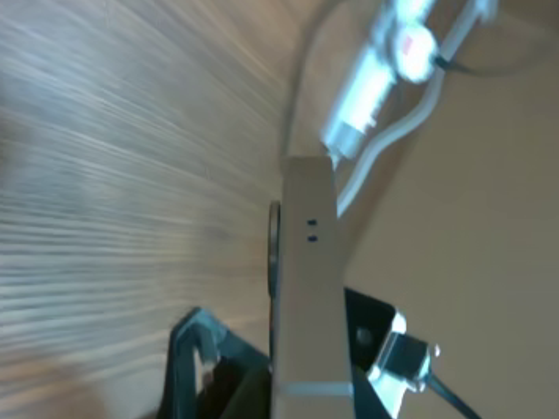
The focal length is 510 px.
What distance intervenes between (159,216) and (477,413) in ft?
2.408

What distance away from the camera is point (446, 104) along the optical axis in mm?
913

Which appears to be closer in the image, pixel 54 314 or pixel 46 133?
pixel 46 133

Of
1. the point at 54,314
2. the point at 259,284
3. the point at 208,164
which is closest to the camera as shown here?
the point at 54,314

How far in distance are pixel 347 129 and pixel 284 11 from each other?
195 mm

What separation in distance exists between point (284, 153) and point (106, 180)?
213 millimetres

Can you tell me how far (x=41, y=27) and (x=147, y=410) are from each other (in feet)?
1.289

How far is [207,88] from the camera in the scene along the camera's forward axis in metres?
0.328

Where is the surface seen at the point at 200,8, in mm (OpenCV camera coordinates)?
(-43, -112, 286)

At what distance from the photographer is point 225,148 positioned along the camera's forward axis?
38.3cm

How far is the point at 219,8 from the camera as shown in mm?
301

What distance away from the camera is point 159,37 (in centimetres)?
27.2

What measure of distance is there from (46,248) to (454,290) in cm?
74.8

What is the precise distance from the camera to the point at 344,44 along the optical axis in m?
0.469

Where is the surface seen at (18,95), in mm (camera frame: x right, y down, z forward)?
(-109, -48, 219)

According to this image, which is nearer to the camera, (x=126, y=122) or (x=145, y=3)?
(x=145, y=3)

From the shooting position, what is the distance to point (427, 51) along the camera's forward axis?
0.505m

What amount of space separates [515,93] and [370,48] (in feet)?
1.562

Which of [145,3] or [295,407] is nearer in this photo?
[295,407]

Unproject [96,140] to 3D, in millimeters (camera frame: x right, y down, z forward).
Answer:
(-94, -35, 270)

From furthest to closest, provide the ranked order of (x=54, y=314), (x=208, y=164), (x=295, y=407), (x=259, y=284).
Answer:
1. (x=259, y=284)
2. (x=208, y=164)
3. (x=54, y=314)
4. (x=295, y=407)

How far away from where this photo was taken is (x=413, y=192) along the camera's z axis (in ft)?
3.007

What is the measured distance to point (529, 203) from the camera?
0.847 metres
